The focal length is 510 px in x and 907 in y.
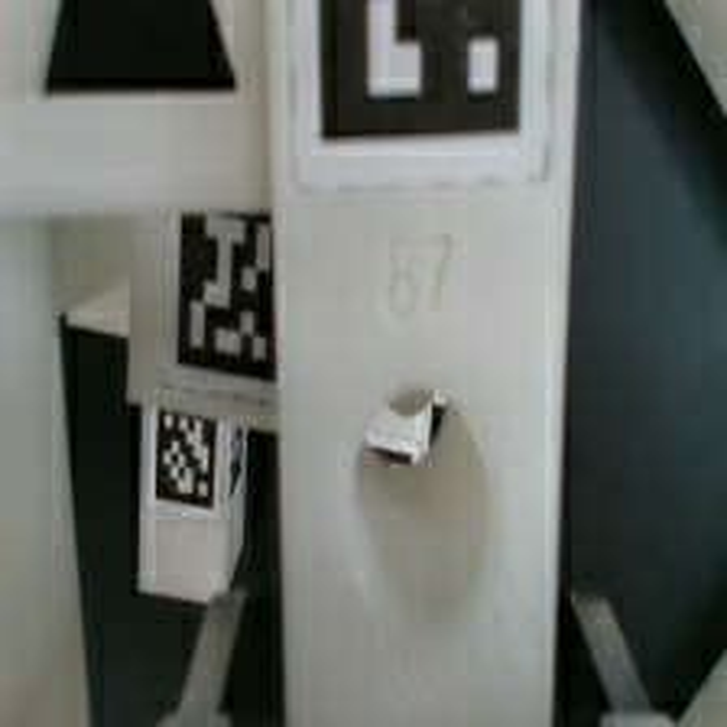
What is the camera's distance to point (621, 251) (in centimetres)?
19.5

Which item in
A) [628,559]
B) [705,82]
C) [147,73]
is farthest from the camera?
[628,559]

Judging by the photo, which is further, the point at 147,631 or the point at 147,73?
the point at 147,631

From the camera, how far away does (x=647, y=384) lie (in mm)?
201

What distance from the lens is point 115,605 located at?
0.714 ft

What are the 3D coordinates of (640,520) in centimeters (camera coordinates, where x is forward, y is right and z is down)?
(20.7, 10.9, 3.7)

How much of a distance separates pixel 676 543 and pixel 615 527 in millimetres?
25

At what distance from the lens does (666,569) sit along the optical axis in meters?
0.21

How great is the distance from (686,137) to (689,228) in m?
0.02

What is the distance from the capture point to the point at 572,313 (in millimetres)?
198

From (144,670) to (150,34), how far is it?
0.485 feet

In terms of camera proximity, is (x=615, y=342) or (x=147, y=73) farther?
(x=615, y=342)

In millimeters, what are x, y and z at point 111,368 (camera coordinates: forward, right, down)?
(205, -102, 2)

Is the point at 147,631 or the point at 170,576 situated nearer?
the point at 170,576

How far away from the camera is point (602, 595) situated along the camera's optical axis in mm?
211

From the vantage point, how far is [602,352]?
200 mm

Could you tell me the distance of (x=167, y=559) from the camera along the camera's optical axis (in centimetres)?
18.1

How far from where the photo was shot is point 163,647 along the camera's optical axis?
0.720ft

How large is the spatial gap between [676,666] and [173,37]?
23.5 cm

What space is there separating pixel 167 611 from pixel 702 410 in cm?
22.2

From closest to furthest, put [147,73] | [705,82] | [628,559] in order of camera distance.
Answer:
1. [147,73]
2. [705,82]
3. [628,559]

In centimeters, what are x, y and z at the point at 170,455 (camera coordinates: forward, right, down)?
(17.6, -6.8, 1.9)

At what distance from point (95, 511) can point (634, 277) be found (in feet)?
0.73
